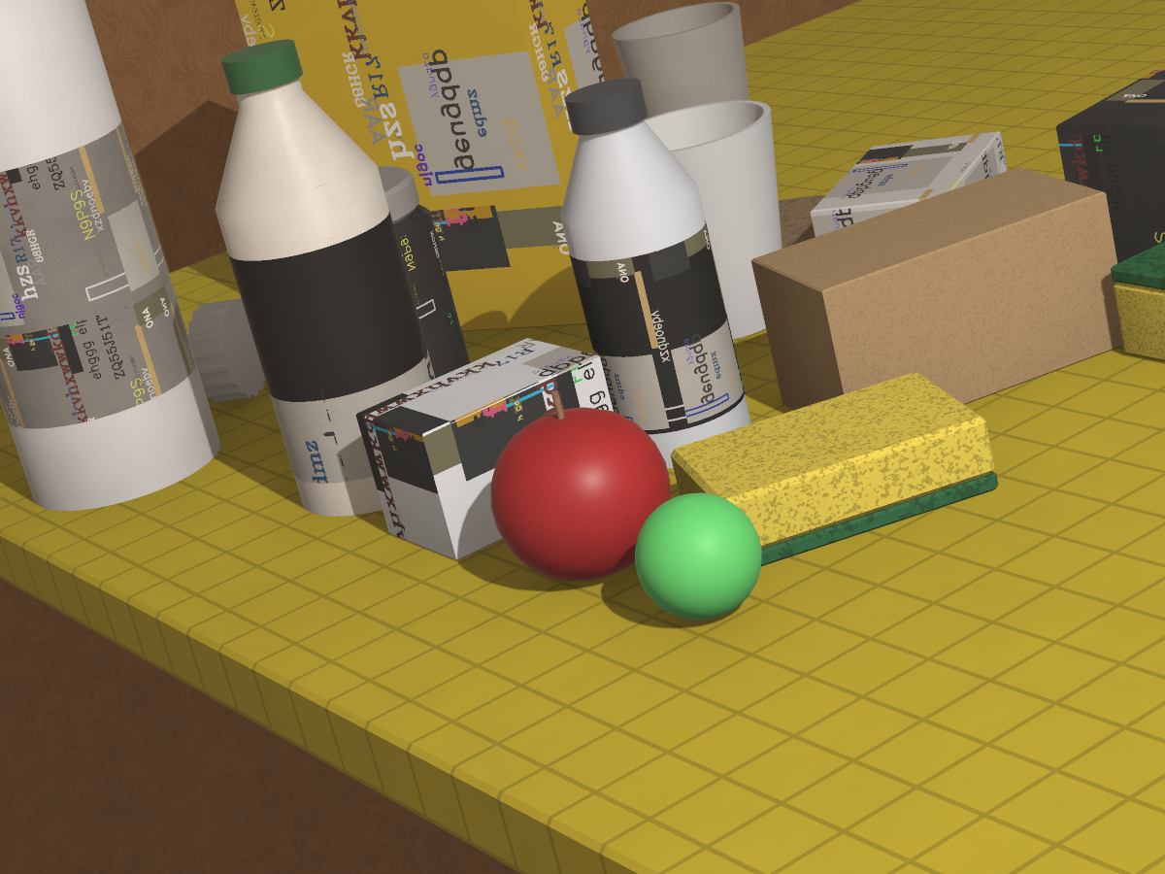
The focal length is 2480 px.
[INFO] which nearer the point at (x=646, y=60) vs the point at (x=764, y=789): point at (x=764, y=789)
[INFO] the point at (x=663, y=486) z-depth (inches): 34.6
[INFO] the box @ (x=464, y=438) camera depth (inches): 36.7
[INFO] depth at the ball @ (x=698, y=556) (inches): 32.1
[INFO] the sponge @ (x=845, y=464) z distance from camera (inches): 34.1
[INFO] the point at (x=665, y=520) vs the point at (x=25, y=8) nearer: point at (x=665, y=520)
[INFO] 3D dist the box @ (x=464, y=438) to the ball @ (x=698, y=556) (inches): 5.9
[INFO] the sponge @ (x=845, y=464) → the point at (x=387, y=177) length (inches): 12.5
